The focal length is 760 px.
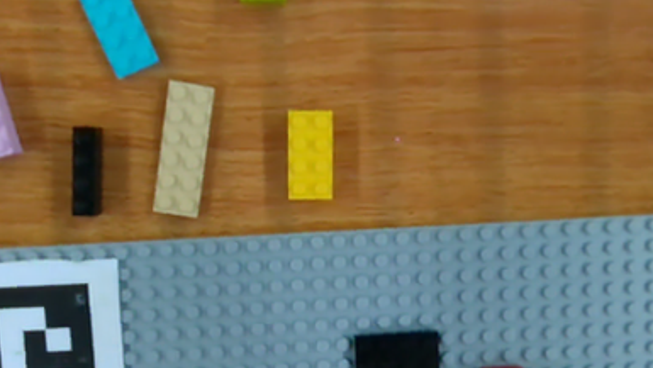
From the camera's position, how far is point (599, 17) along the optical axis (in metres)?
0.28

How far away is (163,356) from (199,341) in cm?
1.5

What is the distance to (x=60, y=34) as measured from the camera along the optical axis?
0.28 m

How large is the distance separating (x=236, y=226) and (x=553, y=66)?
0.13 metres

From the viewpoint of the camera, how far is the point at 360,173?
0.29 meters

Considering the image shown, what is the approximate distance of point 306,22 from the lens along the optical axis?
283 mm

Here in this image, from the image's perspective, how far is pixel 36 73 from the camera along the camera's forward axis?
282mm

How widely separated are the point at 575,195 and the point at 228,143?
0.433ft

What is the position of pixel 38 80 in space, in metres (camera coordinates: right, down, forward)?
(-0.103, -0.037, 0.282)

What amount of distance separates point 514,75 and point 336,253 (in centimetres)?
9.3

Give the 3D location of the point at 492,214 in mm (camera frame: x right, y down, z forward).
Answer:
(63, 12, 288)

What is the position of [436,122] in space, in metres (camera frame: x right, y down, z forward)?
(0.041, -0.023, 0.285)

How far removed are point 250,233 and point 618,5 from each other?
159 mm

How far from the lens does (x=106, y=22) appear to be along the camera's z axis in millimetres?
277

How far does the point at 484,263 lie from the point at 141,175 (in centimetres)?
13.2

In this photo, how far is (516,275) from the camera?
288 mm

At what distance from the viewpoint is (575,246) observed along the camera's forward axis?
28.6 centimetres

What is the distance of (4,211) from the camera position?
285 millimetres
